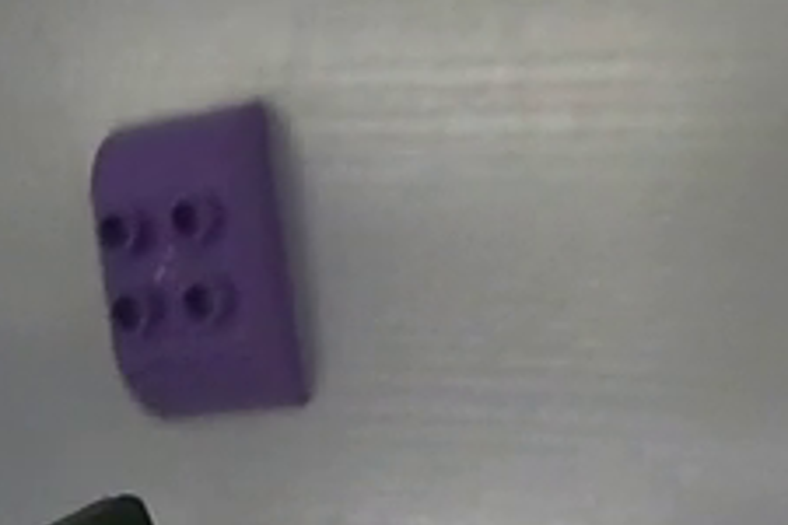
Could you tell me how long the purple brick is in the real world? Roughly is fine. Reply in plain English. Probably 59 millimetres.
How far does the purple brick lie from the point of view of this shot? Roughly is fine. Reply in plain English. It's roughly 271 millimetres from the lens.
